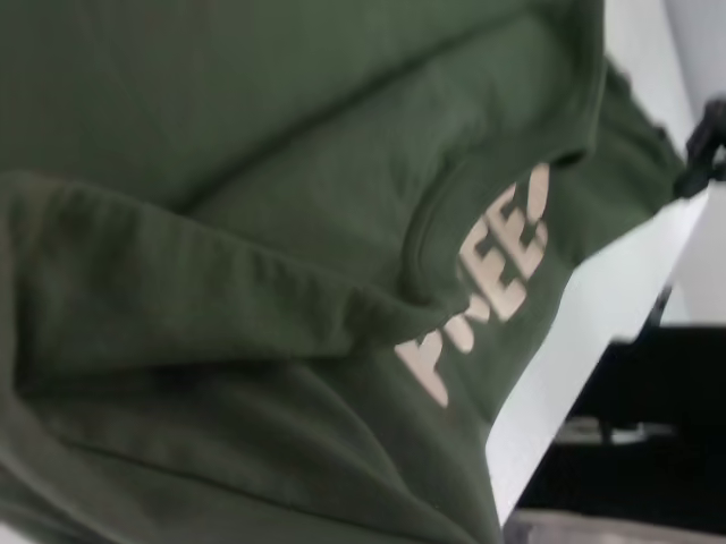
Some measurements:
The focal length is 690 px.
(1) The surface at x=44, y=163 closer than the surface at x=184, y=94? Write 1 for yes and 0 for no.
Solution: 1
(2) The surface at x=622, y=57 closer than the surface at x=141, y=160? Write 1 for yes and 0 for no.
Solution: 0
(3) The surface at x=175, y=51 closer than the surface at x=689, y=27? Write 1 for yes and 0 for no.
Solution: 1
(4) From this vantage point, how far off is the surface at x=160, y=151? Use centimetres.
Solution: 20.7
(5) Tell me the distance between the surface at x=141, y=160 and the surface at x=44, y=163. Use centimetres.
Solution: 2.9
